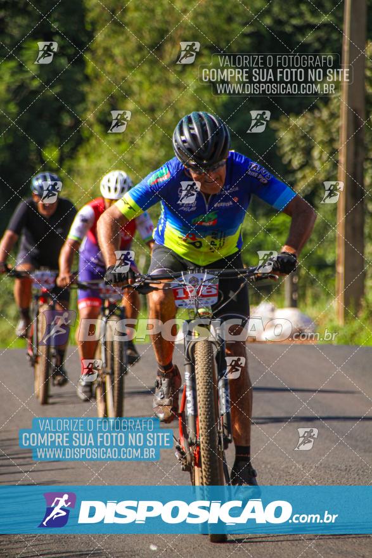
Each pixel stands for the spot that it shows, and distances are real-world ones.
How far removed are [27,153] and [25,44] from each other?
13.9 ft

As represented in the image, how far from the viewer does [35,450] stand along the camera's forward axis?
1381 cm

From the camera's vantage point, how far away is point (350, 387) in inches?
742

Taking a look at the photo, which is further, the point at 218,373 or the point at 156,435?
the point at 156,435

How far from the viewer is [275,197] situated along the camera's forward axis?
405 inches

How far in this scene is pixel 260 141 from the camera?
181ft

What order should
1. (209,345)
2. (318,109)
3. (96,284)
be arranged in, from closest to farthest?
(209,345) → (96,284) → (318,109)

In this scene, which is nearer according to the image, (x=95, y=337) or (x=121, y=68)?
(x=95, y=337)

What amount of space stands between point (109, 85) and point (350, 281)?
33984 millimetres

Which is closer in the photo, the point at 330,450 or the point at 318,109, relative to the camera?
the point at 330,450

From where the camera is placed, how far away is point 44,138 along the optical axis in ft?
195

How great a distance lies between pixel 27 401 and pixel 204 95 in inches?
1340

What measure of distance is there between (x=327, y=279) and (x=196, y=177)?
3342 cm

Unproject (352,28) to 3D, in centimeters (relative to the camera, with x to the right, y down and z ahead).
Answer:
(245, -370, 2662)

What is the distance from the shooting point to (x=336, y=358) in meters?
21.7

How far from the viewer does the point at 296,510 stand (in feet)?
33.0

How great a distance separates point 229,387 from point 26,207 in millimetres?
9499

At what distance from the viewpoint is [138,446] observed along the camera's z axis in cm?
1351

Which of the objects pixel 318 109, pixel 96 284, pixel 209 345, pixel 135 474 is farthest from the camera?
pixel 318 109

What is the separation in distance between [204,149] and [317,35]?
48.8m

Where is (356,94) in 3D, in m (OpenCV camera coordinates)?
(2.50, -2.70, 26.39)

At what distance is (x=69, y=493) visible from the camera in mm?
10852

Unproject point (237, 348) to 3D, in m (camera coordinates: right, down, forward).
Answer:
(0.29, 0.39, 10.25)
